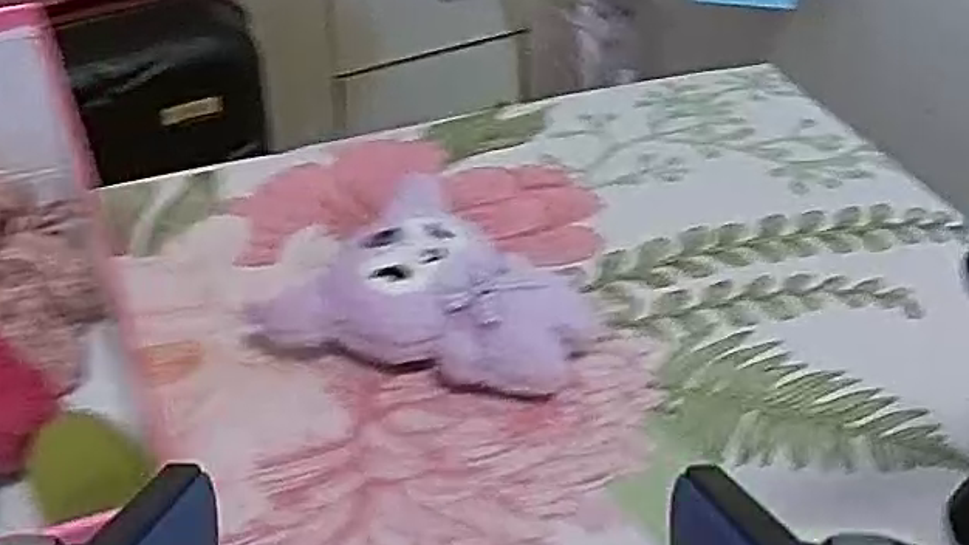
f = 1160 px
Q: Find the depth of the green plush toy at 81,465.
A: 14.0 in.
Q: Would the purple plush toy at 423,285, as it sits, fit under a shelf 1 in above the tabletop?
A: Nope.
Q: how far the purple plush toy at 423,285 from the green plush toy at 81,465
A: 5.6 in.
